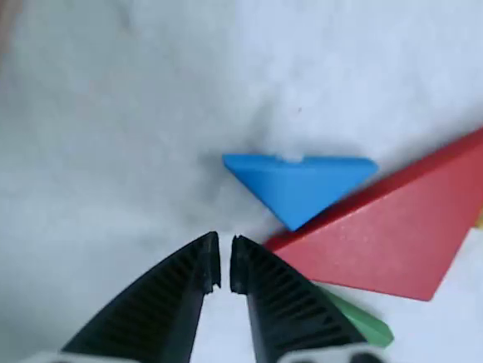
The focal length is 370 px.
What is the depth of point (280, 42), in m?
0.109
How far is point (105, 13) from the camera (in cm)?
10.5
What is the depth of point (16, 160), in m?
0.121
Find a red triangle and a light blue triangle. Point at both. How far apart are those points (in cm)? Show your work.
Red triangle: pixel (393, 241), depth ≈ 12.5 cm
Light blue triangle: pixel (298, 183), depth ≈ 11.5 cm
Difference across the image ≈ 3.8 cm
Depth difference = 12.5 - 11.5 = 1.0 cm
Distance = √(difference across the image² + depth difference²) = √(3.8² + 1.0²) = 3.9 cm
